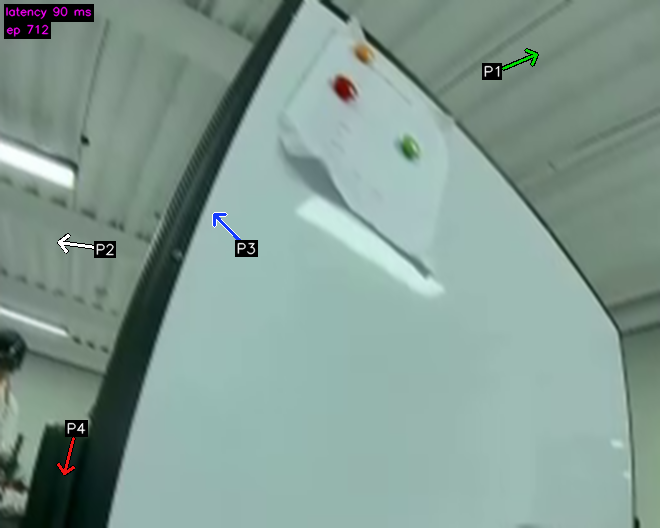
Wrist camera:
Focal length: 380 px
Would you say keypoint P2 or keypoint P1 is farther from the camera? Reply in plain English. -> Keypoint P2, I'd say.
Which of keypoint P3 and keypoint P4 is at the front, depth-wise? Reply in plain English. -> It's keypoint P4.
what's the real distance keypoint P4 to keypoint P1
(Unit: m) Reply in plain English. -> My estimate is 1.87 m.
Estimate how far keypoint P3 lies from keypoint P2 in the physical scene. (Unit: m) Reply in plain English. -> My estimate is 3.49 m.
